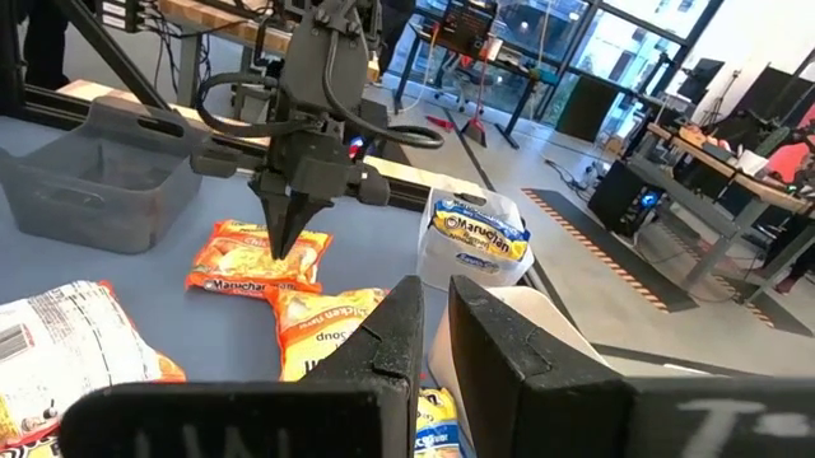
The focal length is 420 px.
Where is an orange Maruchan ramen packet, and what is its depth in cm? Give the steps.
Location: (236, 269)
Opposite edges: (199, 252), (316, 269)
Size in the image = sqrt((316 - 199)^2 + (269 - 252)^2) = 118 px
Actual size: about 12.2 cm
Distance = focal length * actual size / size in the image = 420 * 12.2 / 118 = 43.4 cm
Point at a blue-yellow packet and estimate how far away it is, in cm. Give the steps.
Location: (462, 223)
Opposite edges: (433, 210), (525, 249)
Size in the image = sqrt((525 - 433)^2 + (249 - 210)^2) = 100 px
Actual size: about 11.7 cm
Distance = focal length * actual size / size in the image = 420 * 11.7 / 100 = 49.1 cm
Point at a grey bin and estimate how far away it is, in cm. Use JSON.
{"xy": [99, 190], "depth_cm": 37.8}
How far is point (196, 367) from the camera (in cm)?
34.0
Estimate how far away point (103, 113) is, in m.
0.506
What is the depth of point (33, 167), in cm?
36.6
